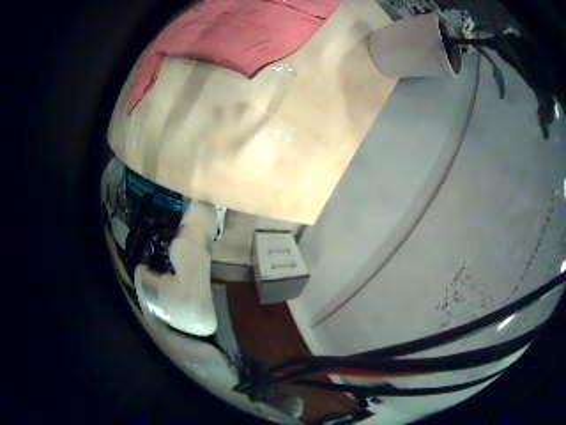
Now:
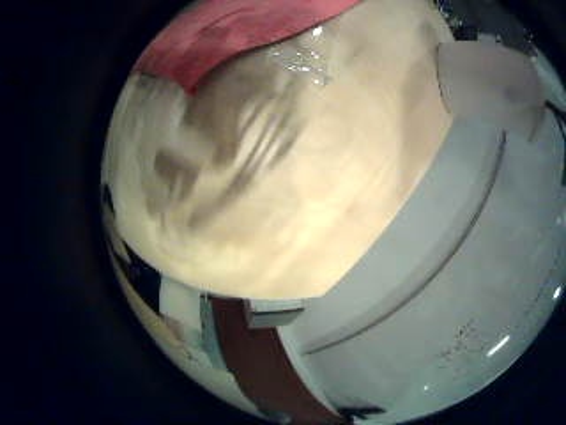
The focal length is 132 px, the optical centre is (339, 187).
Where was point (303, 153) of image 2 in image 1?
[290, 103]
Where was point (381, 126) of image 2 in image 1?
[328, 89]
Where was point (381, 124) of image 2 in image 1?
[328, 88]
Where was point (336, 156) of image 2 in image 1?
[306, 104]
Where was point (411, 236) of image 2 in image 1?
[394, 190]
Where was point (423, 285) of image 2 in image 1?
[410, 233]
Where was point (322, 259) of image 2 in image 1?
[307, 174]
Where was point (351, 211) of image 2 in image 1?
[319, 137]
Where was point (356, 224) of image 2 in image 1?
[325, 148]
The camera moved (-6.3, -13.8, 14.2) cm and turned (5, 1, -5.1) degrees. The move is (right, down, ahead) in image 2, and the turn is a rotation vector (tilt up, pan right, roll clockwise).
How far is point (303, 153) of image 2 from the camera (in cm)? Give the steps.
Match in image 1: (290, 103)
Lens distortion: too large to triangulate
Estimated depth ≈ 12.2 cm
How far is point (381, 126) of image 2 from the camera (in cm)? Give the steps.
Match in image 1: (328, 89)
Lens distortion: too large to triangulate
Estimated depth ≈ 15.0 cm
